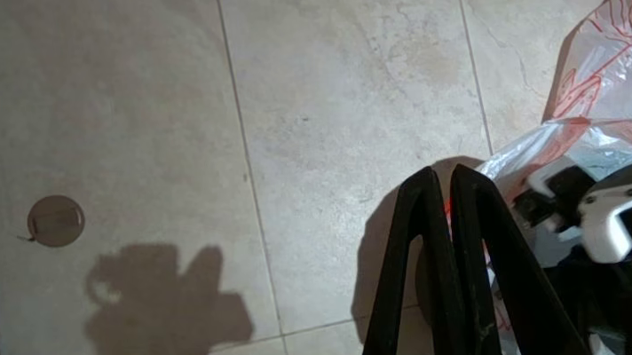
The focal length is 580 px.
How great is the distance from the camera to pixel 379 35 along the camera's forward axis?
2.552ft

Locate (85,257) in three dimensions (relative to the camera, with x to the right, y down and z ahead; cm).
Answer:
(-26.2, 9.4, 69.8)

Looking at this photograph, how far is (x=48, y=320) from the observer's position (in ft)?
2.233

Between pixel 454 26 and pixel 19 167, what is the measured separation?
566 millimetres

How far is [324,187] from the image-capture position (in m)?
0.736

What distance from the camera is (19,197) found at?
27.74 inches

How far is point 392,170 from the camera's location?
2.453ft

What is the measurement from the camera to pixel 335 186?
738mm

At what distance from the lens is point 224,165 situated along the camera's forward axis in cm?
73.2

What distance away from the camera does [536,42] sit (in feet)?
2.580

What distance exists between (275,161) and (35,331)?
32.9 centimetres

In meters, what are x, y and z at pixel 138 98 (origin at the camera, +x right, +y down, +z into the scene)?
(-0.212, -0.094, 0.739)

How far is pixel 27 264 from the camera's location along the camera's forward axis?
69.1 cm

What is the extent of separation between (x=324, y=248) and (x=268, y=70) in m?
0.238

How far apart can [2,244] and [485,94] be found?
2.017 feet

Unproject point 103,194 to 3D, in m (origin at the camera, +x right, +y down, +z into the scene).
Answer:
(-0.246, 0.022, 0.713)

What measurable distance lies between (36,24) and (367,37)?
397 millimetres

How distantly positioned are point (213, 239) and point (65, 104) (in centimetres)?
23.4
